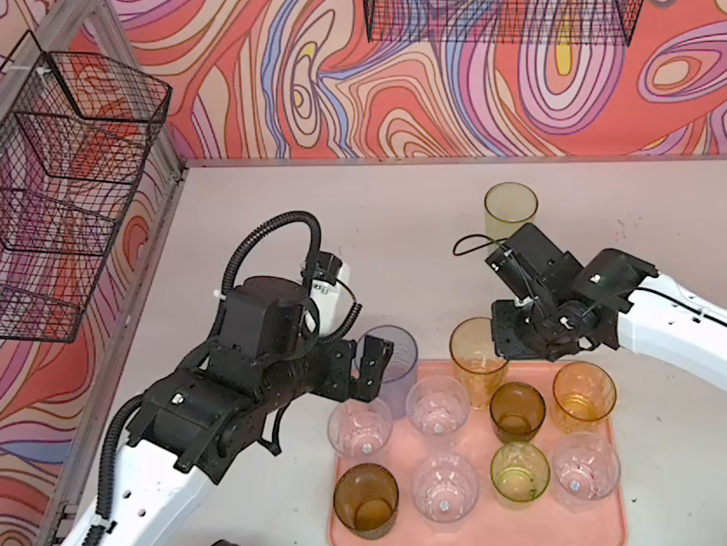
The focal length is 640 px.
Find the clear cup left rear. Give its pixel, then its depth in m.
(360, 431), 0.884 m
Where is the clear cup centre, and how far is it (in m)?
(585, 467), 0.854 m
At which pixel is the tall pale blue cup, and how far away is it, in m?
(394, 393), 0.849 m
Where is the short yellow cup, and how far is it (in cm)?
(583, 394), 92.1 cm
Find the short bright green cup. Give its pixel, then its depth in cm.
(520, 472), 85.1 cm
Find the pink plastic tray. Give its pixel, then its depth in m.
(456, 481), 0.831 m
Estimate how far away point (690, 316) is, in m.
0.531
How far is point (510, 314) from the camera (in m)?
0.737
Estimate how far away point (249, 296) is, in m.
0.539
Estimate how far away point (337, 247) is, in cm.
110.1
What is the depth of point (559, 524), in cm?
82.1
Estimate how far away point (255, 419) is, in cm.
52.4
